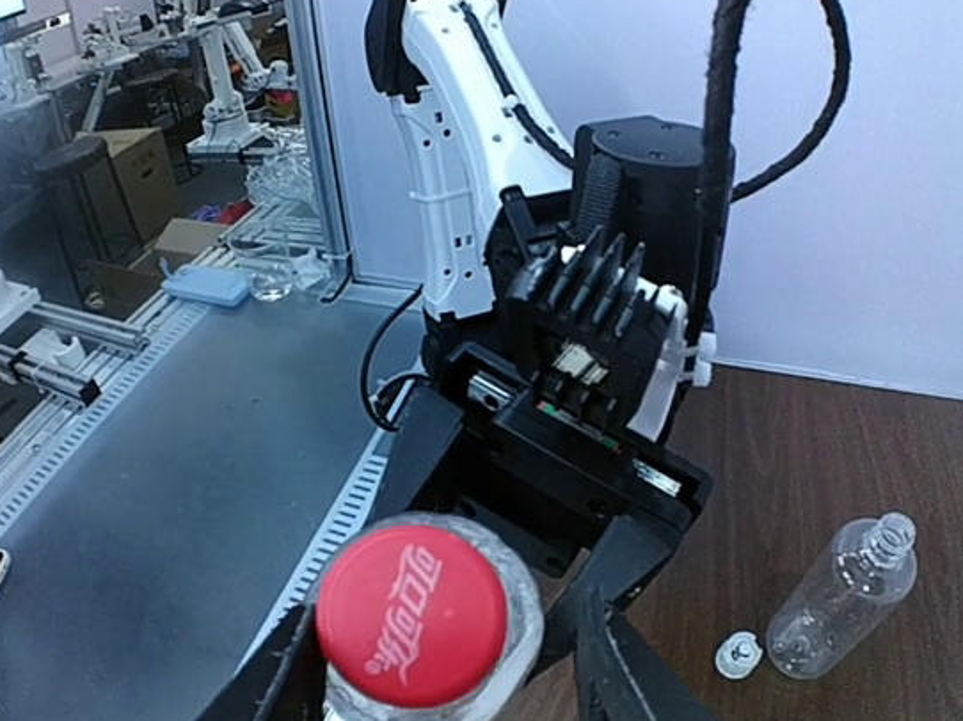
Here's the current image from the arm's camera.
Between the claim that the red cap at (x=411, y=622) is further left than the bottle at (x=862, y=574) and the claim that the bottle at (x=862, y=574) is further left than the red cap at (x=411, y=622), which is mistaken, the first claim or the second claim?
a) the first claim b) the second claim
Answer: b)
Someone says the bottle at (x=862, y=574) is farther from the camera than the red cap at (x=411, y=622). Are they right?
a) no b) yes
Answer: b)
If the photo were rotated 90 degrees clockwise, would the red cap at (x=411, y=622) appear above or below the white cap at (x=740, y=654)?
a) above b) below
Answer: a)
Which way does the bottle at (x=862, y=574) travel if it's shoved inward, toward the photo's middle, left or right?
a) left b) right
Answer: a)
